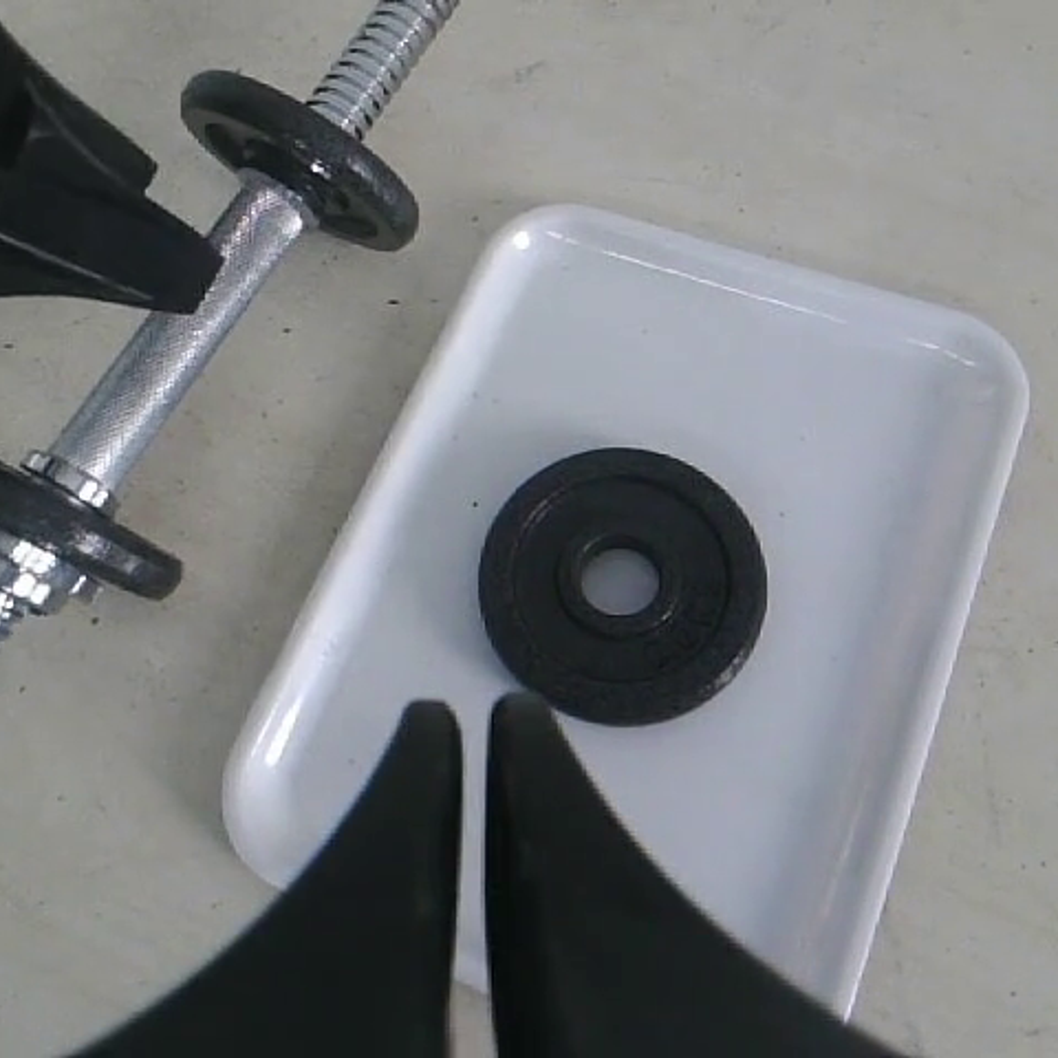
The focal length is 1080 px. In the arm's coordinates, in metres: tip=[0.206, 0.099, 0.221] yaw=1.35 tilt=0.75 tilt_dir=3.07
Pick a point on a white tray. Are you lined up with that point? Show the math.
White tray: pixel (768, 375)
Going straight down, the gripper lands at: (564, 875)
Gap right in the image ~ 0.076 m
Gap up in the image ~ 0.170 m
Image right, in the arm's axes = (cos(yaw), sin(yaw)) = (cos(1.35), sin(1.35)) = (0.219, 0.976)
Image up, in the arm's axes = (-sin(yaw), cos(yaw)) = (-0.976, 0.219)
Move = gap right * image right + gap up * image up = 0.076 * (0.219, 0.976) + 0.170 * (-0.976, 0.219) = (-0.149, 0.111) m
Goal = tip + move = (0.206, 0.099) + (-0.149, 0.111) = (0.057, 0.210) m
Distance to move = sqrt((-0.149)**2 + 0.111**2) = 0.186 m
Lined up (within 0.02 m)? 0.186 >= 0.02, so no
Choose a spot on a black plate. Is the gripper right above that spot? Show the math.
Black plate: pixel (691, 607)
Going straight down, the gripper lands at: (564, 875)
Gap right in the image ~ 0.042 m
Gap up in the image ~ 0.080 m
Image right, in the arm's axes = (cos(yaw), sin(yaw)) = (cos(1.35), sin(1.35)) = (0.219, 0.976)
Image up, in the arm's axes = (-sin(yaw), cos(yaw)) = (-0.976, 0.219)
Move = gap right * image right + gap up * image up = 0.042 * (0.219, 0.976) + 0.080 * (-0.976, 0.219) = (-0.069, 0.059) m
Goal = tip + move = (0.206, 0.099) + (-0.069, 0.059) = (0.137, 0.158) m
Distance to move = sqrt((-0.069)**2 + 0.059**2) = 0.091 m
Lined up (within 0.02 m)? 0.091 >= 0.02, so no
